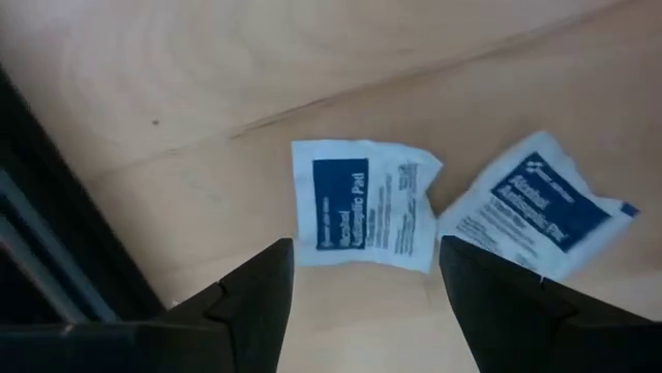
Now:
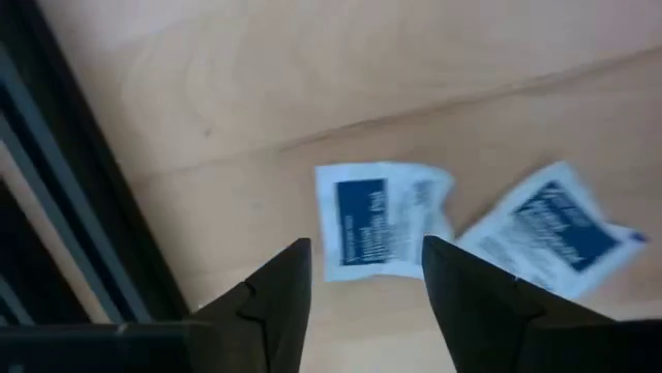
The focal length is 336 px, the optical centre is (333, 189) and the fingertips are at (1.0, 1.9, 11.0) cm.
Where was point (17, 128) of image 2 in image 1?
out of view
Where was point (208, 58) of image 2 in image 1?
[144, 38]
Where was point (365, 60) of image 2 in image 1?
[322, 28]
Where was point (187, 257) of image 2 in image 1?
[157, 254]
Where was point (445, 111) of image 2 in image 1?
[414, 80]
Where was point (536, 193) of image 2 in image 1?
[516, 167]
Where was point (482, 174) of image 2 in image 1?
[459, 149]
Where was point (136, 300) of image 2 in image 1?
[99, 303]
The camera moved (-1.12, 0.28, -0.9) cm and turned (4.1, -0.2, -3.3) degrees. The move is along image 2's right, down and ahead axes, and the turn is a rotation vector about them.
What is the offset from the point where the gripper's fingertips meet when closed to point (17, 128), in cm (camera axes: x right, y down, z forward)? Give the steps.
In image 1: out of view, so can't triangulate
Depth ≈ 11.2 cm
Right of the camera ≈ -10.7 cm
Down from the camera ≈ -2.1 cm
From the fingertips = (right, down, depth) - fingertips = (-10.7, -2.1, 11.2) - (1.0, 1.9, 11.0) = (-11.7, -4.0, 0.2) cm
Would the fingertips close on that exact spot? no
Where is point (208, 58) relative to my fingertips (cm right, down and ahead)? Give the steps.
In image 1: (144, 38)
Lens distortion: small
Without the rotation = (144, 38) rotated by (-4.1, 0.2, 3.3) degrees = (159, 56)
Parallax in x = 159 - 208 = -49 px
Pixels from centre = 159 - 333 = -174 px
Depth = (focal length × move right - pixels from centre × move ahead) / parallax = (336 × (-1.12) - (-174) × (-0.9)) / (-49) = (-376.32 - 156.6) / (-49) = -532.92 / (-49) = 10.9 cm
Right of the camera = (x - centre x) × depth / focal length = (208 - 333) × 10.9 / 336 = -4.1 cm
Down from the camera = (y - centre y) × depth / focal length = (58 - 189) × 10.9 / 336 = -4.2 cm
From the fingertips = (right, down, depth) - fingertips = (-4.1, -4.2, 10.9) - (1.0, 1.9, 11.0) = (-5.1, -6.1, -0.1) cm
Would the fingertips close on that exact spot? no
